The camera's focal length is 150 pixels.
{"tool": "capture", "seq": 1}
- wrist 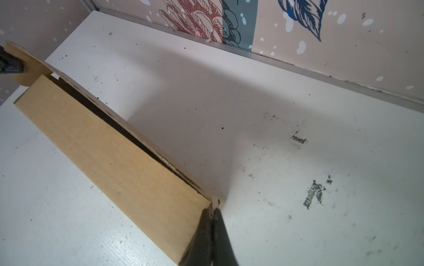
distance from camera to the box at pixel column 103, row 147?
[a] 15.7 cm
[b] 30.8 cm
[a]
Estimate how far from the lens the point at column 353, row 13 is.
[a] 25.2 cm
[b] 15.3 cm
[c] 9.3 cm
[a]
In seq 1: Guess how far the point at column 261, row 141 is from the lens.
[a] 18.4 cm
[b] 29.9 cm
[b]
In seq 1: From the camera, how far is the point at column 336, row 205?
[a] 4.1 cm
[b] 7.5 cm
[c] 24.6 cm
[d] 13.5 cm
[c]
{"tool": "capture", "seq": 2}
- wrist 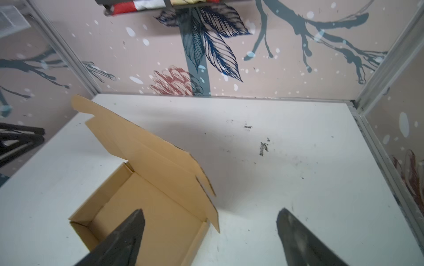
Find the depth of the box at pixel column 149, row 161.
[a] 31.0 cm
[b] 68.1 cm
[a]
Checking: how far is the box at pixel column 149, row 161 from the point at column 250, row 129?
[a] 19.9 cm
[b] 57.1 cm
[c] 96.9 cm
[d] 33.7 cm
[d]
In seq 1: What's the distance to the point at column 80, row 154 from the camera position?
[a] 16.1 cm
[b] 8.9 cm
[a]
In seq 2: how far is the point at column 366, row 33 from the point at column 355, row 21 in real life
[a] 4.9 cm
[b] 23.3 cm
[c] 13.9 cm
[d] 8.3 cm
[a]
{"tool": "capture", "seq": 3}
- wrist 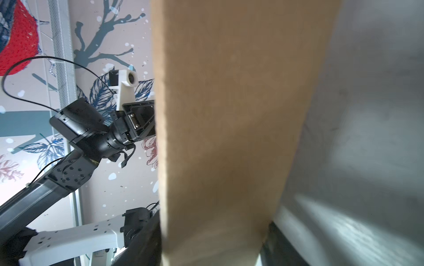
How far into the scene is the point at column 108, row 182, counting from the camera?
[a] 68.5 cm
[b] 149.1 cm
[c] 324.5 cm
[a]
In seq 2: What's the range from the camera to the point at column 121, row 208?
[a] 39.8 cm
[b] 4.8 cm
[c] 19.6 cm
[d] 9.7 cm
[a]
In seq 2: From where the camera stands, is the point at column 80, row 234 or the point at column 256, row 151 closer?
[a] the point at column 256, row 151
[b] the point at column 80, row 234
[b]
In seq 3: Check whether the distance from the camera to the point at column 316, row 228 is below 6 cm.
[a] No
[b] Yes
[a]
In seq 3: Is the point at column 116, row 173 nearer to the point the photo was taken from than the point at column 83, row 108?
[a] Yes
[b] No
[b]
